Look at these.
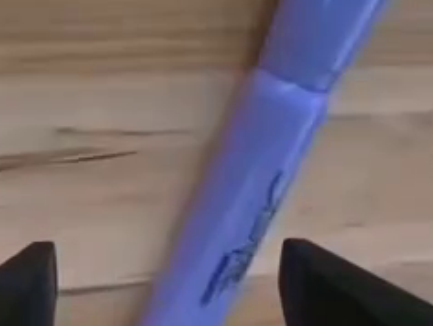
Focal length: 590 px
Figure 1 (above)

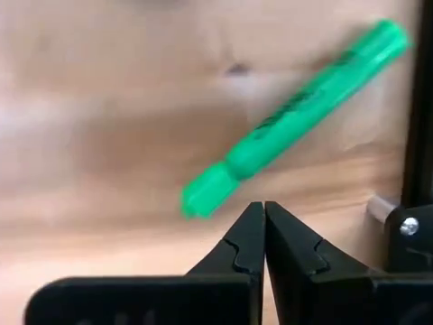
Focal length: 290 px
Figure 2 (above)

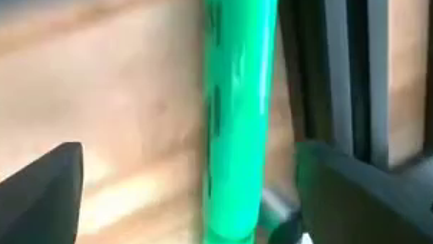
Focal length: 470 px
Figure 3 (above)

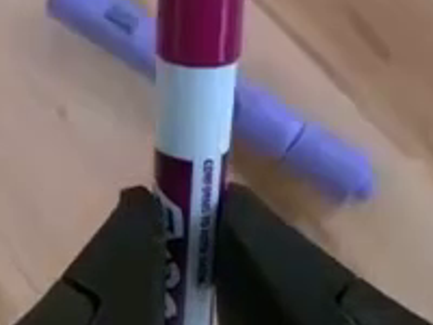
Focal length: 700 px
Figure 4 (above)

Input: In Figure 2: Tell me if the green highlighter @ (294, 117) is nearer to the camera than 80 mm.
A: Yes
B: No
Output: B
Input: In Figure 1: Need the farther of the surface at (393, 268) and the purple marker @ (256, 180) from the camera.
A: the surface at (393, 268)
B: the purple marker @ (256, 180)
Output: A
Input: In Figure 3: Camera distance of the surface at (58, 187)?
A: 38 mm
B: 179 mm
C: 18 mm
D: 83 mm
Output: D
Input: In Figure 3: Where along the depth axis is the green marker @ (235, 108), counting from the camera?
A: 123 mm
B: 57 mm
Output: A
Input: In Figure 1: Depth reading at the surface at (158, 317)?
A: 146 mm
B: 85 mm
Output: A
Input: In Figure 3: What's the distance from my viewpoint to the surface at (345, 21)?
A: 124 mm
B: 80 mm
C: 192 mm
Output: A
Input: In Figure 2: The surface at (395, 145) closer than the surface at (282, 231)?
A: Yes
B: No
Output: B
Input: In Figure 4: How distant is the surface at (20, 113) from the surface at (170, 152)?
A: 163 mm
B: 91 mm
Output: A
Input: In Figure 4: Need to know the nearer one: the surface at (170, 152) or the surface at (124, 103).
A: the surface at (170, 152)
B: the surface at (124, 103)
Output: A
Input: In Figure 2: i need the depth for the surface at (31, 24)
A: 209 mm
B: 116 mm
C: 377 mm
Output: B
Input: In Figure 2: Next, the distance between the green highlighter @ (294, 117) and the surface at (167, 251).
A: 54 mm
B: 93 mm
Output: B
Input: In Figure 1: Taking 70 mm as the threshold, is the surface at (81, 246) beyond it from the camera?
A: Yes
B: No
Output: A
